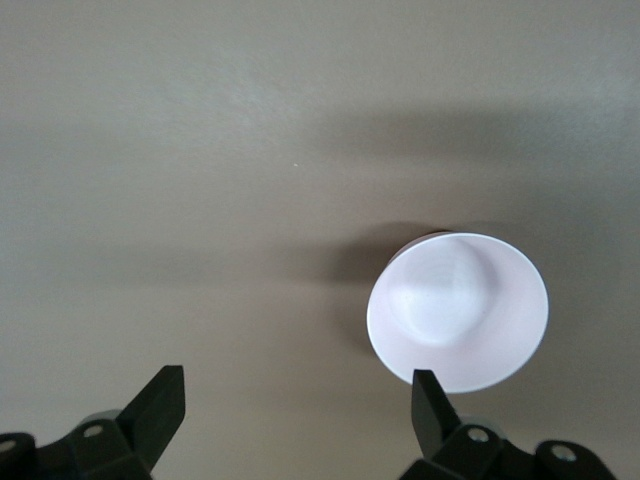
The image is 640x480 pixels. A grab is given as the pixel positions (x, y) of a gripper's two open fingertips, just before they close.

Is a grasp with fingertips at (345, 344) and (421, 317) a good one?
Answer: Yes

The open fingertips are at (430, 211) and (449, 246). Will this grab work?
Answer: Yes

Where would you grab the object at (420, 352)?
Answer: [[361, 357], [428, 329]]

